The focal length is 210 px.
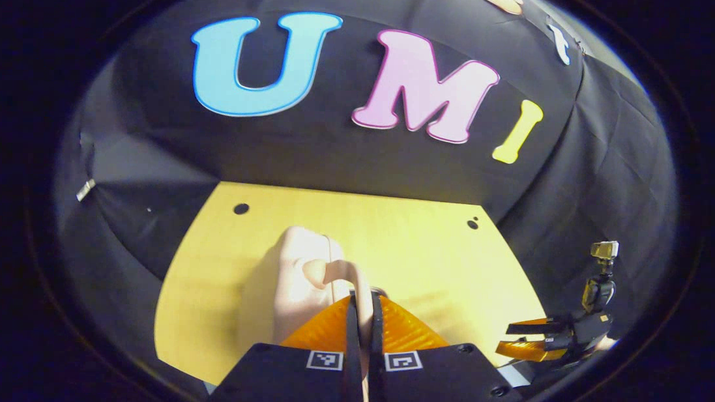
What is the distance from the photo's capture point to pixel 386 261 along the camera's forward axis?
0.555 m

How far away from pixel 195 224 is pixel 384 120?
674 mm

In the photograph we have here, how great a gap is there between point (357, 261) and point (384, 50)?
1.974ft

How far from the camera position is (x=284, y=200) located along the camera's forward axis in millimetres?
693

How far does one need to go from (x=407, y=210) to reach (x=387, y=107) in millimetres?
423

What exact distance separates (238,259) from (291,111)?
448 mm

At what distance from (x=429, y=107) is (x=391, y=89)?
11.7 centimetres

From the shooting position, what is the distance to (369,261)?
54.8 cm

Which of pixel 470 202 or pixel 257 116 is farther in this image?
pixel 470 202

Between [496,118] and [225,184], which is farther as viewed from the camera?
[225,184]

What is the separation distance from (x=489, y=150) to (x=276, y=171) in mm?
715

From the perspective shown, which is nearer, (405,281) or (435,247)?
(405,281)

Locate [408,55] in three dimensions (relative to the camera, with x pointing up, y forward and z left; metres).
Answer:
(0.381, 0.363, -0.108)

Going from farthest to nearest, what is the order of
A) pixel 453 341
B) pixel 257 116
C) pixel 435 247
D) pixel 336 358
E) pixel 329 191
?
1. pixel 329 191
2. pixel 435 247
3. pixel 257 116
4. pixel 453 341
5. pixel 336 358

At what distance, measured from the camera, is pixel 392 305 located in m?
0.120

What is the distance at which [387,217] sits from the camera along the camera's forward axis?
704 millimetres

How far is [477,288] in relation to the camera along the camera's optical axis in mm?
501

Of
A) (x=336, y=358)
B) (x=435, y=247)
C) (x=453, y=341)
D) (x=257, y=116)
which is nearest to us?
(x=336, y=358)

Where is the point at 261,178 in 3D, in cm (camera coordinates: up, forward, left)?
(8.7, 65.5, 32.3)

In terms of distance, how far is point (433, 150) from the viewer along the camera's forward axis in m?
0.600

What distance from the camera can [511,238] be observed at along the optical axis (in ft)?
2.916

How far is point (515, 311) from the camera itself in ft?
1.395

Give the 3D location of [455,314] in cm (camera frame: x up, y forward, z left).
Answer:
(-33.3, 42.6, -24.6)
